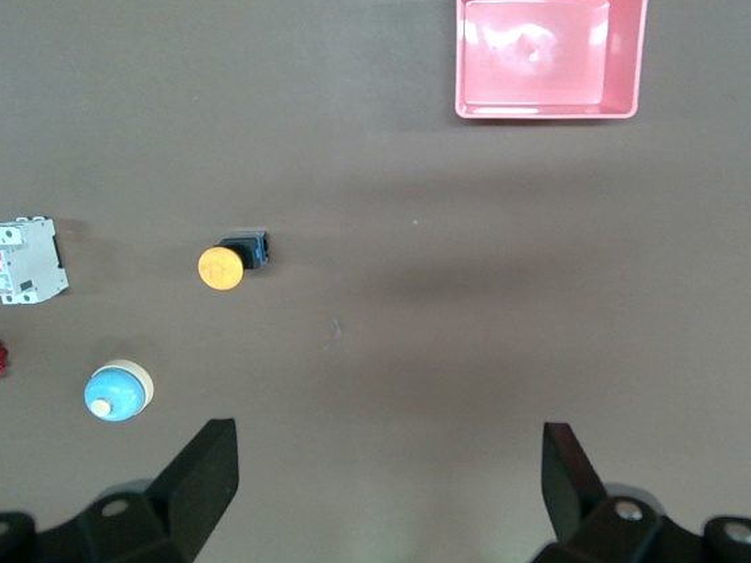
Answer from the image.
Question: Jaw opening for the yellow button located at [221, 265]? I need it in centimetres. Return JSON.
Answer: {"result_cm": 4}

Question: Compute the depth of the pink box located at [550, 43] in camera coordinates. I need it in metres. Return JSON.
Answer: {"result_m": 0.46}

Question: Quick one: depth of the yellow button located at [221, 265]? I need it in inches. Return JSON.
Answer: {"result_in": 18}

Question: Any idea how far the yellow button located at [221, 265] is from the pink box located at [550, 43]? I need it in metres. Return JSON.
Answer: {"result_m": 0.35}

